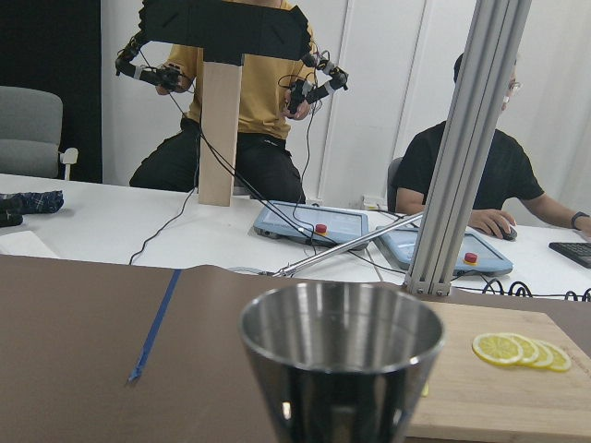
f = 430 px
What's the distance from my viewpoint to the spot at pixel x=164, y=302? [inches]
About 23.0in.
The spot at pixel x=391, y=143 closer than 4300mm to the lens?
Yes.
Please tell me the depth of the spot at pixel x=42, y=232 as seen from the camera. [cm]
About 96.4cm.
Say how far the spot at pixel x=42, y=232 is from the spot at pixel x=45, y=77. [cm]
About 154.2cm.
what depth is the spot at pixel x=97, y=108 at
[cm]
About 221.5cm.
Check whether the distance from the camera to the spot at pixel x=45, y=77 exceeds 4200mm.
No.
